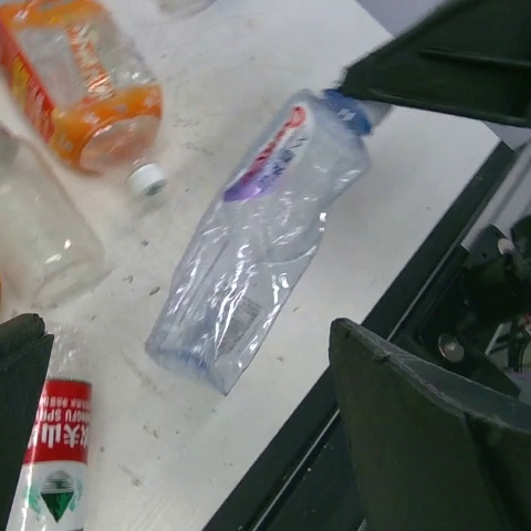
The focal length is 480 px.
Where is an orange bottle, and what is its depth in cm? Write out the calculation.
Pixel: (85, 89)
Edges: (37, 129), (140, 56)
Span in pixels = sqrt((140 - 37)^2 + (129 - 56)^2) = 126 px
True span: about 11.2 cm
Distance = focal length * true span / span in pixels = 480 * 11.2 / 126 = 42.7 cm
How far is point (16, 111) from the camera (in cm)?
43.2
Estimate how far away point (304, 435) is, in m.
0.405
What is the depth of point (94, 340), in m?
0.380
